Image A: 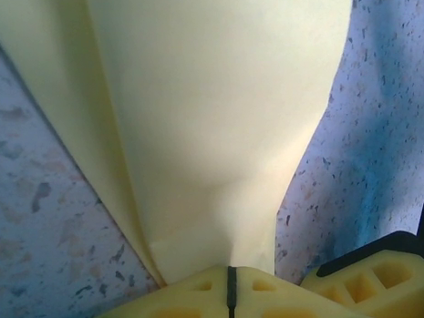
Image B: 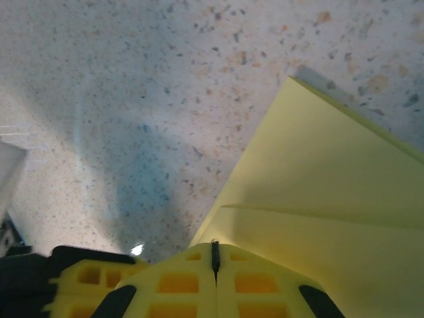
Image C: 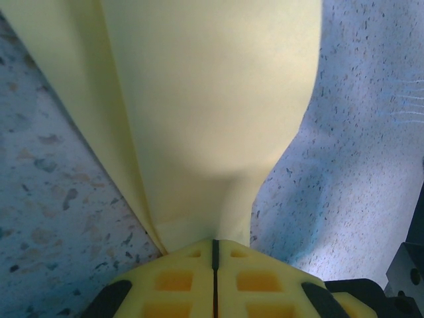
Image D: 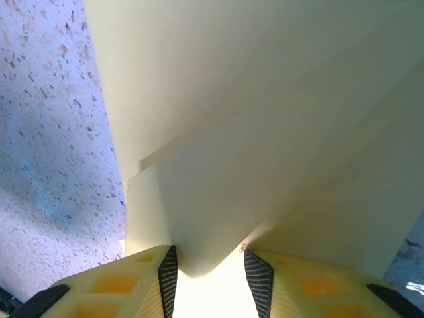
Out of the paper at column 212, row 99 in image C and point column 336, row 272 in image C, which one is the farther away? Point column 336, row 272 in image C is more distant.
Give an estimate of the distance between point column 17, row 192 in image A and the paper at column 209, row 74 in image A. Close to 42 millimeters.
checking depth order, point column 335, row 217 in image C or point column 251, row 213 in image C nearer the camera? Point column 251, row 213 in image C sits closer.
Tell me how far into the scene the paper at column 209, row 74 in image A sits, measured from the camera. 76 millimeters or so.
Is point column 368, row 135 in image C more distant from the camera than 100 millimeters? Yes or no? Yes.
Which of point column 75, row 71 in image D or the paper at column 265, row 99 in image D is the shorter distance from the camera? Looks like the paper at column 265, row 99 in image D.
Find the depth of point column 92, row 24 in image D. The camera is 79 millimeters from point column 92, row 24 in image D.
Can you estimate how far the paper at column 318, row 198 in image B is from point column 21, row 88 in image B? Estimated: 331 millimeters.
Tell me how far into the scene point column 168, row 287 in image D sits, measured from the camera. Depth: 83 millimeters.
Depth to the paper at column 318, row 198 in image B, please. 80 millimeters from the camera.
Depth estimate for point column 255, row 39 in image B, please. The depth is 89 millimeters.
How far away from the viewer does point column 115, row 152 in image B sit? Somewhere near 164 millimeters.
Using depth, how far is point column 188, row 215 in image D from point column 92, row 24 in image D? Close to 70 millimeters.
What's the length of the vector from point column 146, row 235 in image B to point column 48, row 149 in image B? About 165 millimeters.
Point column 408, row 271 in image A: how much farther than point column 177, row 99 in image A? Roughly 41 millimeters.
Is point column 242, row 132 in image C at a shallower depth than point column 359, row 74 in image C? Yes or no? Yes.
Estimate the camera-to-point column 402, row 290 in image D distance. 67 millimeters, roughly.
